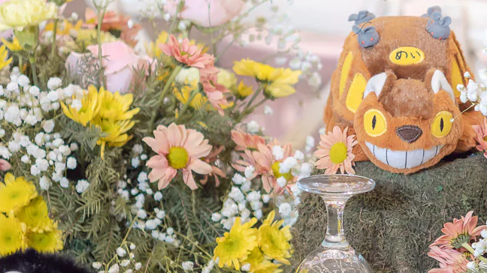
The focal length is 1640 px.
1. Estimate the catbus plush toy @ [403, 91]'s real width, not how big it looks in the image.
14 centimetres
